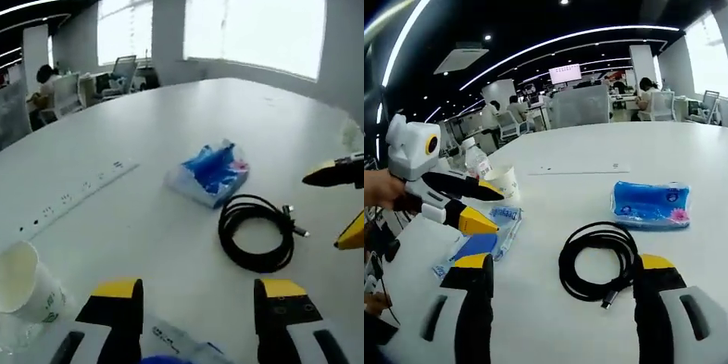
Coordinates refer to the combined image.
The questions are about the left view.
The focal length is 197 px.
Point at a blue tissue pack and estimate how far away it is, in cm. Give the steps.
Location: (210, 170)
Edges: (195, 155), (226, 199)
Apparent size = √((226 − 195)² + (199 − 155)²) = 54 px
Real size ≈ 8.5 cm
Distance = focal length × real size ÷ apparent size = 197 × 8.5 ÷ 54 = 31.0 cm
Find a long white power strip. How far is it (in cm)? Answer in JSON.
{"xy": [78, 195], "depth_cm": 29.5}
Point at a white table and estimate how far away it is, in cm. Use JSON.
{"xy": [151, 128], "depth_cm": 49.4}
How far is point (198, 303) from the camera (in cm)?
17.9
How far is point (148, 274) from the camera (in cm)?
20.2
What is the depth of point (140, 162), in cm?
37.2
